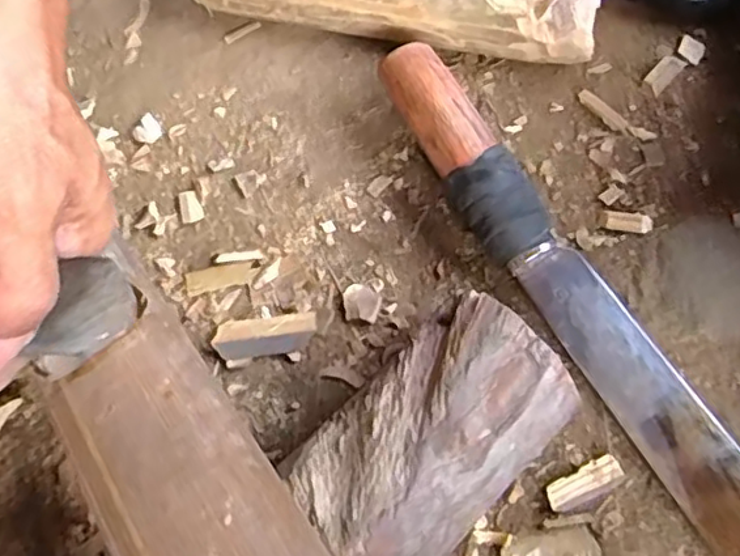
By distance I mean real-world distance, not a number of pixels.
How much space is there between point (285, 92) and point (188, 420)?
23.3cm

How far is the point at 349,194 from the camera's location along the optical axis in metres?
0.41

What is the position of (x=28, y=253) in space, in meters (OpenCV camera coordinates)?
(-0.094, -0.008, 0.216)

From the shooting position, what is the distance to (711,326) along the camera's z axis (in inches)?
13.59

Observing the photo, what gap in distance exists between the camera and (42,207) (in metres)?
0.21

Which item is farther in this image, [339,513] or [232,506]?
[339,513]

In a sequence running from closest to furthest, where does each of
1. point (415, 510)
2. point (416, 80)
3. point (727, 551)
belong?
point (415, 510)
point (727, 551)
point (416, 80)

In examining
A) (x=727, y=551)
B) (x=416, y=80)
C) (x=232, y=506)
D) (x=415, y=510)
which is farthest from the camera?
(x=416, y=80)

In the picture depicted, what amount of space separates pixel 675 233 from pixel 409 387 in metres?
0.17

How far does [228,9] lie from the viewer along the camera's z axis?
44.8cm

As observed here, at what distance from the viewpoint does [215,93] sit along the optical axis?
45.3cm

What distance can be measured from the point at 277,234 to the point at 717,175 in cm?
24.6

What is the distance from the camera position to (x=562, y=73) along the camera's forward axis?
42.8 cm

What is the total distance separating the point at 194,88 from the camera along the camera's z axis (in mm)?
457

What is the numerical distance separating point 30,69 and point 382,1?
0.25 metres

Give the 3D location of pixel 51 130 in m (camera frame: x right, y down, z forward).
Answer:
(-0.090, -0.043, 0.215)

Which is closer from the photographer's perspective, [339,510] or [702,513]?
[339,510]

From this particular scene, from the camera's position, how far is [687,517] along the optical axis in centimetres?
33.3

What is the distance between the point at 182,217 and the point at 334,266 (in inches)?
3.64

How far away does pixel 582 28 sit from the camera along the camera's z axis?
0.40 meters

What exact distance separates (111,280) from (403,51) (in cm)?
20.7

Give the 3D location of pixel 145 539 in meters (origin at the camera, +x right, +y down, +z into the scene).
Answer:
(-0.070, 0.081, 0.259)
